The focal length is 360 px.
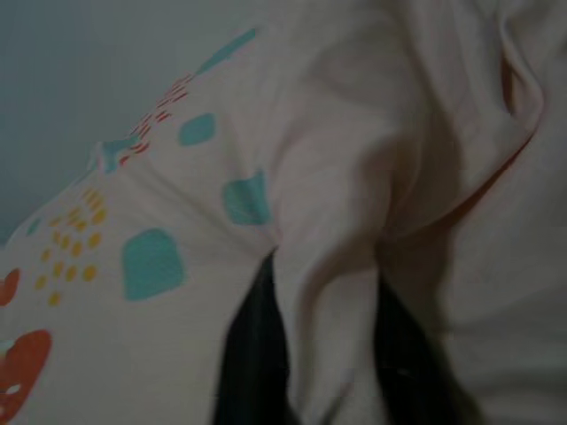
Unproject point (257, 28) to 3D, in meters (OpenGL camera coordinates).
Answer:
(-0.011, 0.079, -0.158)

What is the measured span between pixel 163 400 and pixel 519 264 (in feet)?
0.307

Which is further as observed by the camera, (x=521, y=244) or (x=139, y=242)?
(x=139, y=242)

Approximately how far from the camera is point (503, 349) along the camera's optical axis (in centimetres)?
7.7

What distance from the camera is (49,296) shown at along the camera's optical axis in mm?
151

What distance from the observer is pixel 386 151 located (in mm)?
88

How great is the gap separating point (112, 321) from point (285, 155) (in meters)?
0.079

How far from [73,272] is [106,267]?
0.024 metres

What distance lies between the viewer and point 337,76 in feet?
0.356

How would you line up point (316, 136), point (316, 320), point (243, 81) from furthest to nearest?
point (243, 81) > point (316, 136) > point (316, 320)

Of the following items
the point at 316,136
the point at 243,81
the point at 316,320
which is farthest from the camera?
the point at 243,81

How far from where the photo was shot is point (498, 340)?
0.257 feet

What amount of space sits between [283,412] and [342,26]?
0.381ft

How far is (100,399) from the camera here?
10.5 centimetres

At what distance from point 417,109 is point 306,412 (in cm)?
8.1

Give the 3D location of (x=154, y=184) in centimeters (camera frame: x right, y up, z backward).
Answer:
(-4.8, 1.0, -13.8)

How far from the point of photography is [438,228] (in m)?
0.097

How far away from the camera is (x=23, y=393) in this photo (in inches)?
5.09

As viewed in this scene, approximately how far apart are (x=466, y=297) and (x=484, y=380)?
0.060 feet

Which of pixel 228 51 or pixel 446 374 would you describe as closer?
pixel 446 374

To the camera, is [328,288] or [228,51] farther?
[228,51]

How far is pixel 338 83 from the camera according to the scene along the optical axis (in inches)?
4.19

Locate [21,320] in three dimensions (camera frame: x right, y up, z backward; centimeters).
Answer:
(-11.1, -4.7, -15.6)
